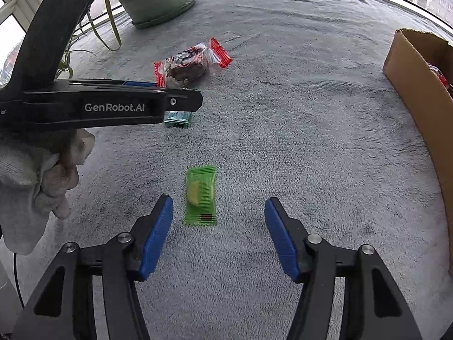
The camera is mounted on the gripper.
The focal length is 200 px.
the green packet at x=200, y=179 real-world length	1.8 inches
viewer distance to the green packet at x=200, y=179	6.0 inches
